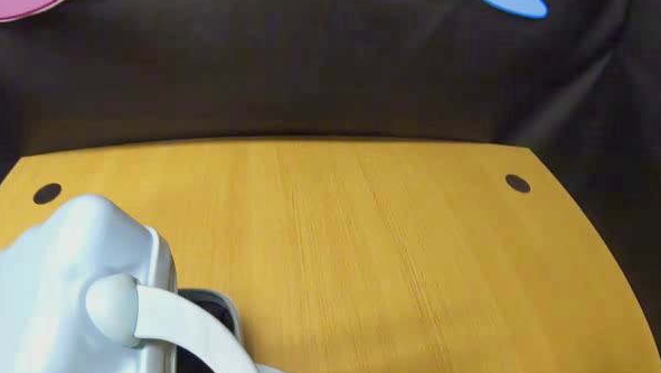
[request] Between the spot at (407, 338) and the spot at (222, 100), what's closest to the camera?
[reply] The spot at (407, 338)
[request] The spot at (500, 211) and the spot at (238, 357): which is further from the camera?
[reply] The spot at (500, 211)
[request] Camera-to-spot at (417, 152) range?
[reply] Roughly 65.2 cm
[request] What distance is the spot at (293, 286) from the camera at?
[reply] Roughly 39.3 cm
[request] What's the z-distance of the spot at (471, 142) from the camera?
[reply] Roughly 71.2 cm
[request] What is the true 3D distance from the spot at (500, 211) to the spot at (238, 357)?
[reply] Roughly 54.3 cm
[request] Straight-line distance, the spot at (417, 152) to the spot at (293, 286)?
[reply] Roughly 38.6 cm
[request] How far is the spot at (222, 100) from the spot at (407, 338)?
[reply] Roughly 47.6 cm
